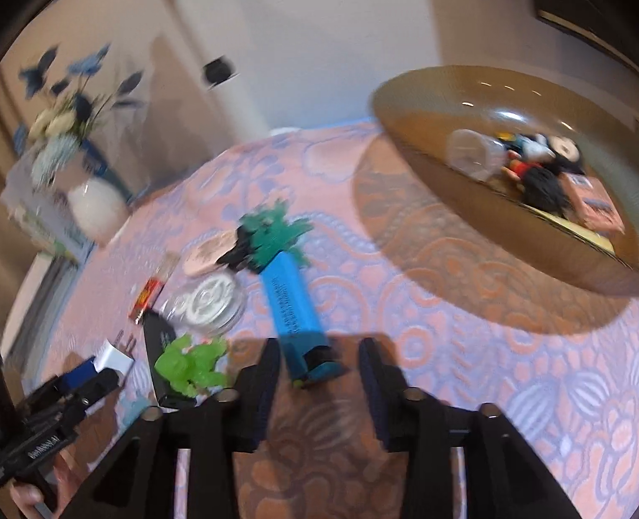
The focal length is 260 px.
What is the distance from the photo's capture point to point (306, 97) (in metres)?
0.304

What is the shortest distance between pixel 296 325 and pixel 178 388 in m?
0.075

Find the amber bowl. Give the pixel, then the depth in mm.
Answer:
(419, 122), 176 mm

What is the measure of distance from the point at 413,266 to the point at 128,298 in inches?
10.56

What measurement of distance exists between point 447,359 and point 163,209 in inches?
14.19

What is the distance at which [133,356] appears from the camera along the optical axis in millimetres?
164

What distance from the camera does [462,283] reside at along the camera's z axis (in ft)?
0.405

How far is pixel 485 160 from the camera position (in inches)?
5.53

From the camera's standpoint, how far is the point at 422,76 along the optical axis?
17.4 centimetres

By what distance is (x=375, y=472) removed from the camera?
81 mm

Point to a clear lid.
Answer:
(473, 155)

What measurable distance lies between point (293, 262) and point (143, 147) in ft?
1.530

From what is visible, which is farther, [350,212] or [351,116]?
[351,116]

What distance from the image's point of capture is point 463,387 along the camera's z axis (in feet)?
0.303

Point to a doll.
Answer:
(540, 171)

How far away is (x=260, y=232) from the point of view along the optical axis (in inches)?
6.64

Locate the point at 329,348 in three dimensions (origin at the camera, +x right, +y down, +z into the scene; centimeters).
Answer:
(0.5, 4.2, 11.7)

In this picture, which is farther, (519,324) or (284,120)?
(284,120)

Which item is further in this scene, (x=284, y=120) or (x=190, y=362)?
(x=284, y=120)

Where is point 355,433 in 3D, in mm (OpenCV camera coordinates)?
(17, 77, 96)
